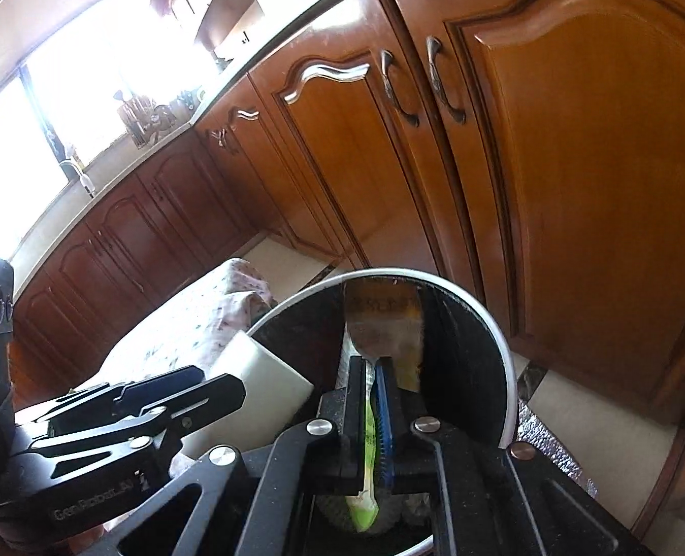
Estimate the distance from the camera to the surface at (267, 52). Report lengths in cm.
The range from the camera to the surface at (267, 52) is 46.8 centimetres.
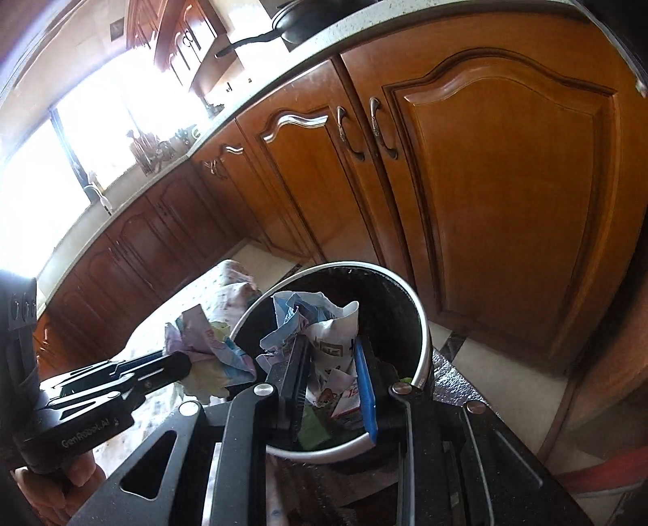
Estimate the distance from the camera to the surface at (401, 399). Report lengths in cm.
The range from the camera to the surface at (401, 399) is 7.3 centimetres.
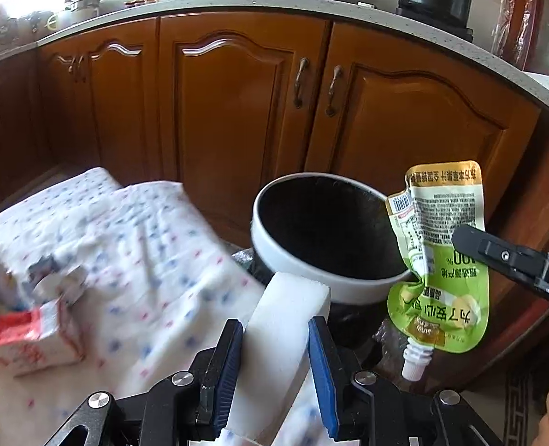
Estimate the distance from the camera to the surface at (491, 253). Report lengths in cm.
The range from the camera to the surface at (491, 253) is 13.2 centimetres.
